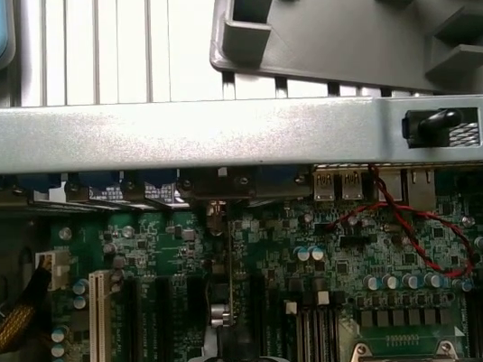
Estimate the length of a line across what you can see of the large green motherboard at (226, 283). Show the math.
Actual span ≈ 26.7 cm
Endpoints: (69, 277), (471, 293)
Span in the image = √((471 - 69)² + (293 - 277)²) = 402 px
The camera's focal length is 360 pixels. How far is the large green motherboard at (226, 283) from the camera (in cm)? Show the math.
Depth = focal length × actual span / span in the image = 360 × 26.7 / 402 = 23.9 cm
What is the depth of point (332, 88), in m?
0.265
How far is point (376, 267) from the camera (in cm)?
23.6
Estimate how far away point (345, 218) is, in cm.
22.5
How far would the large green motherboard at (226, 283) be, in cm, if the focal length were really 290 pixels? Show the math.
Depth = focal length × actual span / span in the image = 290 × 26.7 / 402 = 19.3 cm
